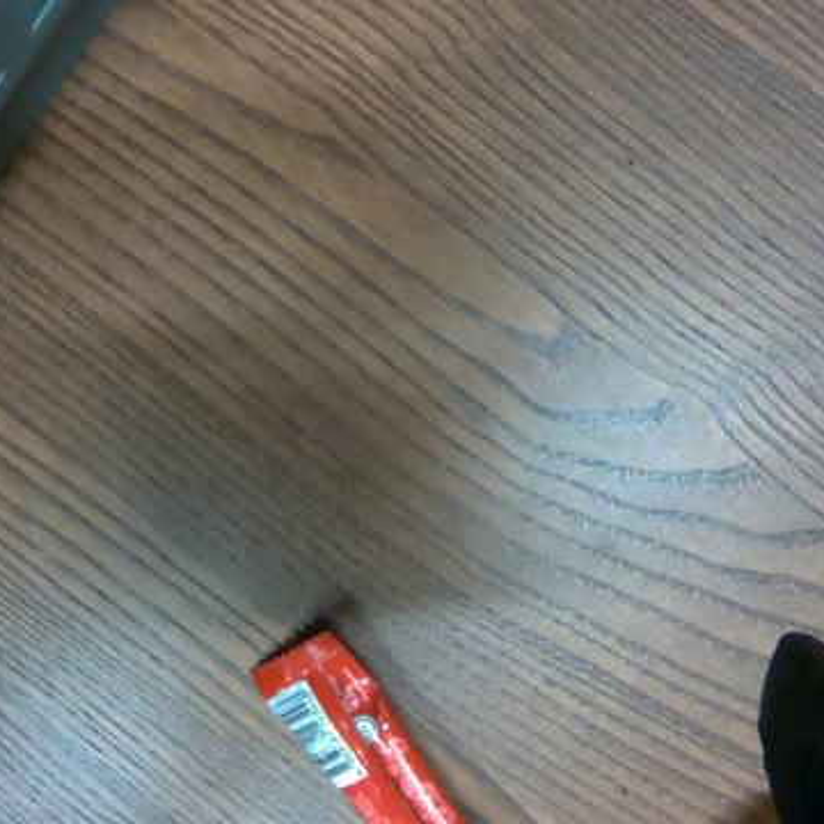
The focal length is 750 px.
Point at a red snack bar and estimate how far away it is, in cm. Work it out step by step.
Position in the image: (321, 694)
Edge pixels: (324, 773), (395, 715)
Apparent size = √((395 - 324)² + (773 - 715)²) = 92 px
Actual size ≈ 2.7 cm
Depth = focal length × actual size / apparent size = 750 × 2.7 / 92 = 22.0 cm
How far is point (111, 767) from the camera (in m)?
0.231
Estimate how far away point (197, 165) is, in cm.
21.4
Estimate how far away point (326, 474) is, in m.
0.219
